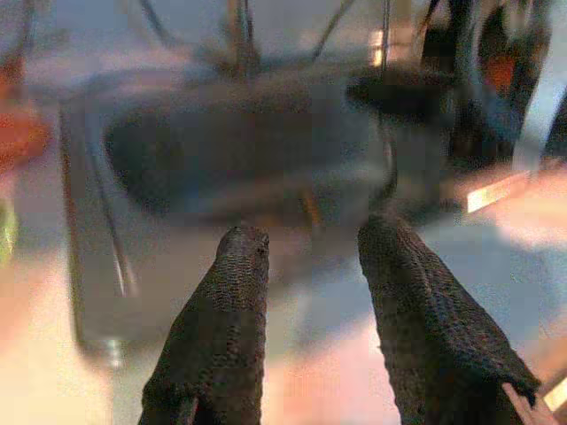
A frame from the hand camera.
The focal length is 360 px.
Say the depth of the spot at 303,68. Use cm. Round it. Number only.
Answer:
61
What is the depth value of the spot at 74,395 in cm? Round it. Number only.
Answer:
12
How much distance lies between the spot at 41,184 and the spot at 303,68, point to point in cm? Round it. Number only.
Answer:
47
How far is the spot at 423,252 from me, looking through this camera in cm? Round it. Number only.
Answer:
8
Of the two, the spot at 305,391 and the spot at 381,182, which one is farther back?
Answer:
spot at 381,182
